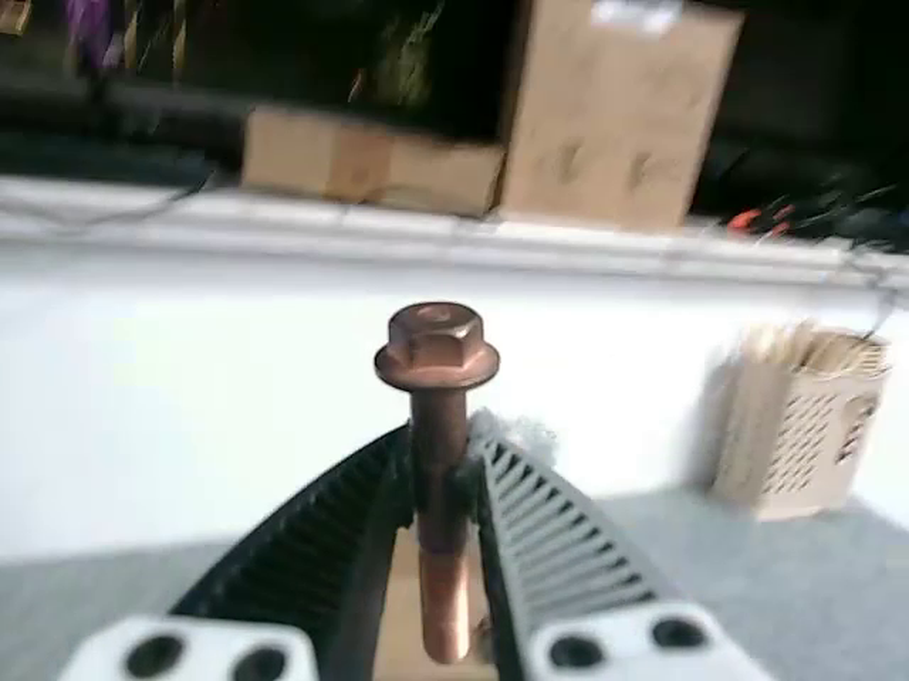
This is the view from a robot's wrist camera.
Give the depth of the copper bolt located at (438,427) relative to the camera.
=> Looks like 4.6 in.
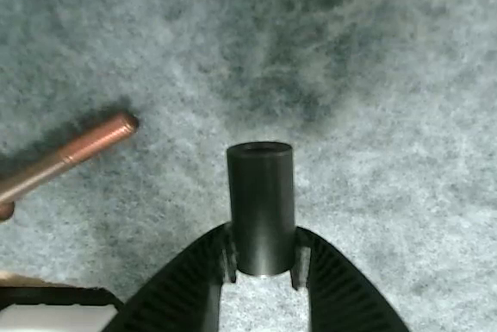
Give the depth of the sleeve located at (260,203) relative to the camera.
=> Looks like 4.3 in.
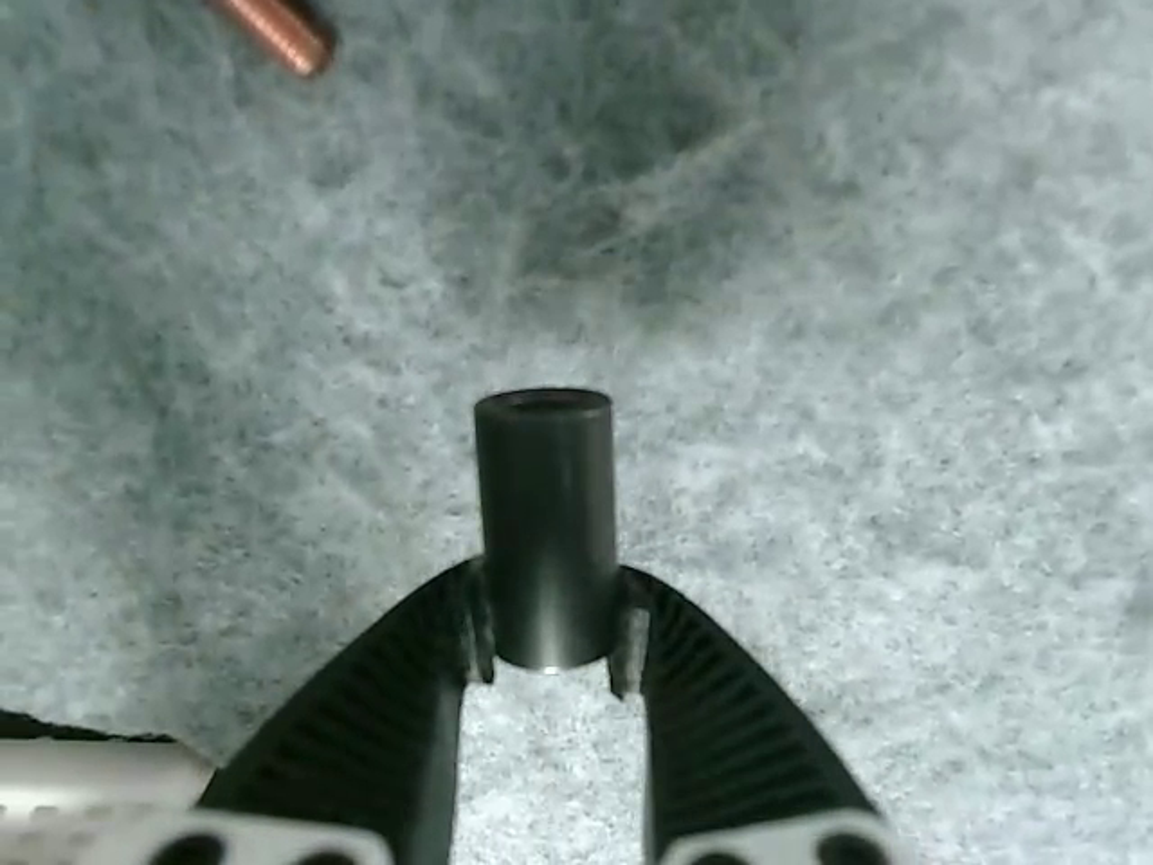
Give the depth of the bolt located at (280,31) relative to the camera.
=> Looks like 5.2 in.
